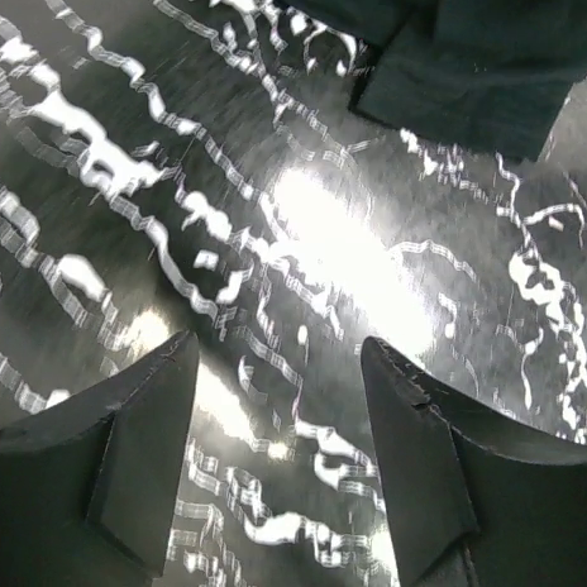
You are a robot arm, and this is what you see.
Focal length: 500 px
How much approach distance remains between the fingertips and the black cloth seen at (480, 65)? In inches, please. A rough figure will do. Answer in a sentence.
The forward distance from the fingertips along the approach axis to the black cloth seen at (480, 65) is 7 inches.
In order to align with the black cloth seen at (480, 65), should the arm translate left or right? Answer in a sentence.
Relative to the gripper, the black cloth seen at (480, 65) is on the right.
